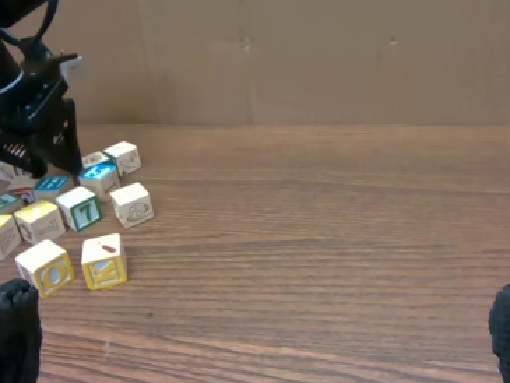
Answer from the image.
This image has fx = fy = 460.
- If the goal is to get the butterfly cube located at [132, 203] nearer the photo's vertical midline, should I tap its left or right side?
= left
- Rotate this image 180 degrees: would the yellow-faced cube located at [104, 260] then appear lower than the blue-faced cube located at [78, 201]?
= no
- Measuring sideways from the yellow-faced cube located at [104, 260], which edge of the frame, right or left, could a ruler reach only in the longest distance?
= right
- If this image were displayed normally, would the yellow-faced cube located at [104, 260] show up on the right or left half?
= left
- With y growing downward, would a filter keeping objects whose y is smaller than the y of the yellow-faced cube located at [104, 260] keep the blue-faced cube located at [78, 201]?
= yes
